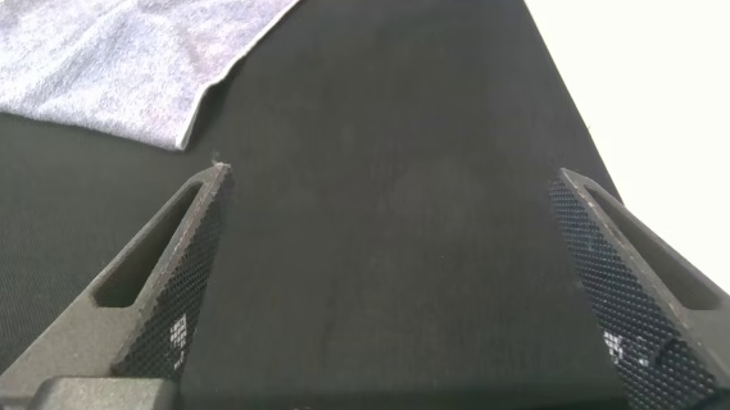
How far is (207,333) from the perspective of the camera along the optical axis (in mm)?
280

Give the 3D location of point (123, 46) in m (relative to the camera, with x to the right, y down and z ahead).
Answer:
(-0.256, -0.168, 0.434)

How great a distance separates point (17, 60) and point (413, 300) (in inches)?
18.63

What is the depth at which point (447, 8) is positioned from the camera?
1.786ft

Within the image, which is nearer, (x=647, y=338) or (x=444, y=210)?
(x=647, y=338)

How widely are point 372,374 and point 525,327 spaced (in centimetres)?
11.2

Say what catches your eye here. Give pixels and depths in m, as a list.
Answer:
- grey towel [107, 48]: 0.429 m

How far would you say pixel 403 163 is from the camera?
0.378 meters

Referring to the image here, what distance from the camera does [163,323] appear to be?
81mm

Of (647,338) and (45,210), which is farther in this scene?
(45,210)

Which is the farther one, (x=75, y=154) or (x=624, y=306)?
(x=75, y=154)

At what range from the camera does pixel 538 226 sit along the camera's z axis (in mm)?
342

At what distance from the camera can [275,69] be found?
0.453 m

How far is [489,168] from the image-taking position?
37.7 cm

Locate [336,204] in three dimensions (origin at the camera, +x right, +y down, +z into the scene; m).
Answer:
(-0.024, -0.001, 0.347)

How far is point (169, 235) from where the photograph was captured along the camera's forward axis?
0.318ft

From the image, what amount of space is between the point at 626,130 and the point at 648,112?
2.3cm

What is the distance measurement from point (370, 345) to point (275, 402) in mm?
69
